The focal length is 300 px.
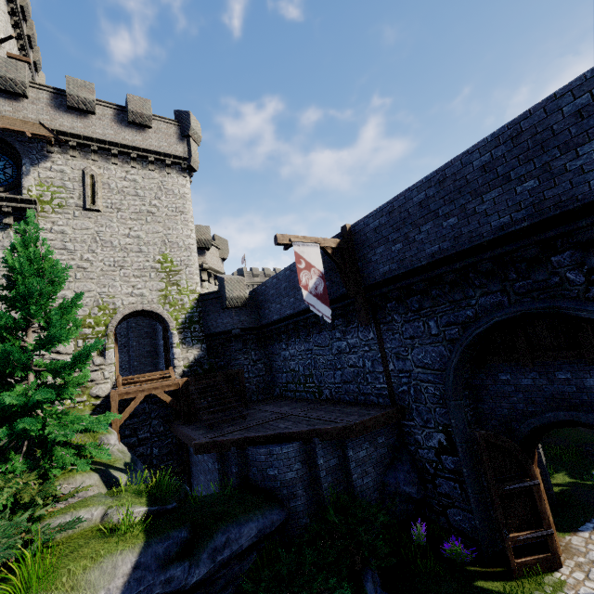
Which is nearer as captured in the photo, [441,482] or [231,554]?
[231,554]

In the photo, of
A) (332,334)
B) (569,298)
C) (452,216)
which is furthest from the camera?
(332,334)

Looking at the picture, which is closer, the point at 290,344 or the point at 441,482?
the point at 441,482

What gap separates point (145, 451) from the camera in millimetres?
14391

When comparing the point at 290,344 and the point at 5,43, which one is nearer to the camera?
the point at 290,344

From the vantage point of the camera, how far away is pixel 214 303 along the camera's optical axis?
18.5m

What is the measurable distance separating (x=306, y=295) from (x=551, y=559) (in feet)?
30.8

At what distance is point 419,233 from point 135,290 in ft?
49.4

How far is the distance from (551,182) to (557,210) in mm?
644

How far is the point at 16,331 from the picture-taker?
25.3 ft

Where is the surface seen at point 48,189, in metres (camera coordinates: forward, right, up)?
(15.79, -13.20, 5.70)

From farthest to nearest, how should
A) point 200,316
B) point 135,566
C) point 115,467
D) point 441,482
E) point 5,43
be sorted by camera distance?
point 5,43, point 200,316, point 115,467, point 441,482, point 135,566

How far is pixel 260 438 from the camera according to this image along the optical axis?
9.65 m

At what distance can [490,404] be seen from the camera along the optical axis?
29.6 ft

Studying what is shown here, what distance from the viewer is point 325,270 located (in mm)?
13125

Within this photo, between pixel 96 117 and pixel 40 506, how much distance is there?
19.8 metres

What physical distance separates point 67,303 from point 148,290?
8.56m

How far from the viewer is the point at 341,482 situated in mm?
9328

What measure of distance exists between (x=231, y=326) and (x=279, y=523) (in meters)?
11.3

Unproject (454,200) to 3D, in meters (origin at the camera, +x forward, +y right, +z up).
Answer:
(8.27, 4.38, 2.68)

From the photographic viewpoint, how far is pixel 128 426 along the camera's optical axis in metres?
14.4

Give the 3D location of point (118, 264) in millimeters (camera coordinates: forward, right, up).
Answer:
(16672, -10029, 1850)

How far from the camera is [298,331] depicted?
15953 millimetres
